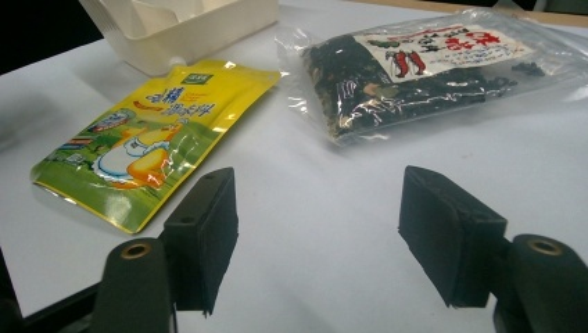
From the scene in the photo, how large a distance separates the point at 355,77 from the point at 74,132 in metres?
0.28

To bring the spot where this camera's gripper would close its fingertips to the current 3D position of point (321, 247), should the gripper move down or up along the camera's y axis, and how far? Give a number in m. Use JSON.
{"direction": "down", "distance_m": 0.040}

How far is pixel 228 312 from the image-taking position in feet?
0.50

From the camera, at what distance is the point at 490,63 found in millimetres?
239

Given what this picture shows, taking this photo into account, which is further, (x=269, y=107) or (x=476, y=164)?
(x=269, y=107)

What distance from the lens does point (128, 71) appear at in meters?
0.39

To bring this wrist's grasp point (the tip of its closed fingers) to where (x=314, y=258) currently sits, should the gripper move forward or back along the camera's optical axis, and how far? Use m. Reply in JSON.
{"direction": "forward", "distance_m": 0.055}

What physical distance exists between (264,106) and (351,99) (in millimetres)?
88

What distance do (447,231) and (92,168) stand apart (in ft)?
0.76

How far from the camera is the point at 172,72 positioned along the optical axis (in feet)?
1.07

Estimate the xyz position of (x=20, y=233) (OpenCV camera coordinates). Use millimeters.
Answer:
(-191, 47, 209)

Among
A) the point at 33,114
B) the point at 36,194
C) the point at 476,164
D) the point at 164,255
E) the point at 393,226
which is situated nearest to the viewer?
the point at 164,255

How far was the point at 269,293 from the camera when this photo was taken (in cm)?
15.7

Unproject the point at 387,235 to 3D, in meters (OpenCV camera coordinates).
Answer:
(0.054, 0.039, 0.172)

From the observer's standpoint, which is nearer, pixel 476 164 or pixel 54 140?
pixel 476 164

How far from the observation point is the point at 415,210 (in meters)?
0.09

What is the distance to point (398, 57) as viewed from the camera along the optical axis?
255mm

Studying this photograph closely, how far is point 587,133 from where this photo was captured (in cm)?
20.7

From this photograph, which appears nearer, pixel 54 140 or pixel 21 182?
pixel 21 182

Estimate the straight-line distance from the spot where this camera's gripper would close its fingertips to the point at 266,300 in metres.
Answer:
0.08

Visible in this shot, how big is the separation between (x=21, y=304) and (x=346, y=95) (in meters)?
0.25

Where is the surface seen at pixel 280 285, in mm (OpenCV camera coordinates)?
(-7, 63, 159)

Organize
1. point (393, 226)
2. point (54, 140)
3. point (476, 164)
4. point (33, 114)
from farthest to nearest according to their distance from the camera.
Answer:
point (33, 114) → point (54, 140) → point (476, 164) → point (393, 226)

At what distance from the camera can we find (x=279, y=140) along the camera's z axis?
244 millimetres

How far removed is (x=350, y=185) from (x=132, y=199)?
0.476 feet

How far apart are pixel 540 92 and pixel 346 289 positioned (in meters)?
0.23

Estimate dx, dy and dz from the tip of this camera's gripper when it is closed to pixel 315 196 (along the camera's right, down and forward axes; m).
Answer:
(0.006, 0.013, 0.086)
